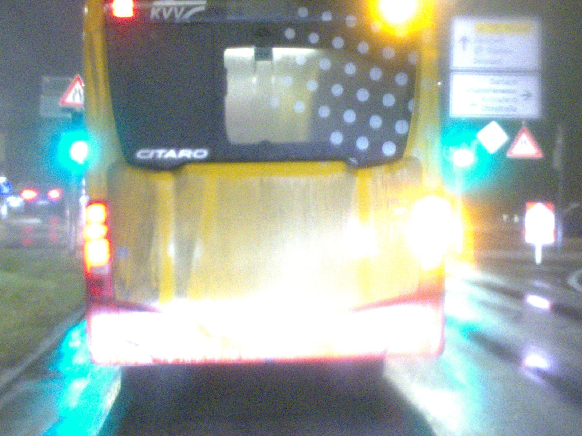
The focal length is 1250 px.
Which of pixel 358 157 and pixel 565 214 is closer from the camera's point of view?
pixel 358 157

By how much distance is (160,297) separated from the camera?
26.6 feet

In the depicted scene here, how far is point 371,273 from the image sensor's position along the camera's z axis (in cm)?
817

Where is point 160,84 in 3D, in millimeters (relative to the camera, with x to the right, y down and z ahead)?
(-842, -854, 8035)

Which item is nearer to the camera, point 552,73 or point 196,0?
point 196,0

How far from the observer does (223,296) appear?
8104 mm

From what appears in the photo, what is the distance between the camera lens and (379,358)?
8.18 meters

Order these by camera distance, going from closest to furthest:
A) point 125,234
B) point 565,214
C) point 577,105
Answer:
point 125,234 < point 565,214 < point 577,105

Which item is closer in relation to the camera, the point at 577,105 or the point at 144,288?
the point at 144,288

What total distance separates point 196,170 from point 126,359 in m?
1.30

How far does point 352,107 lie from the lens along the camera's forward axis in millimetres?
8104

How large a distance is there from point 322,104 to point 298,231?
2.76 ft

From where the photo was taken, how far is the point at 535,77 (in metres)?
30.7

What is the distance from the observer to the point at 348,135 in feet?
26.7

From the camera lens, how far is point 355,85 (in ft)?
26.7

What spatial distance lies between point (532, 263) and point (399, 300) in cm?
1709

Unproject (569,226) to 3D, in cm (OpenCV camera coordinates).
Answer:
(550, 18, 2471)

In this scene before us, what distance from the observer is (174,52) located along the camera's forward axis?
26.4ft

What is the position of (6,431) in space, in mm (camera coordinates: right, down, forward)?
(-1863, 1386, 8142)

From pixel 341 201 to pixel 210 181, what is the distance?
86 centimetres

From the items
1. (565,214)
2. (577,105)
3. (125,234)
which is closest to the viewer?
(125,234)

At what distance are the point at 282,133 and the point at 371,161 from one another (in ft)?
2.00

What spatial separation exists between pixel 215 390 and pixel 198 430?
315 mm
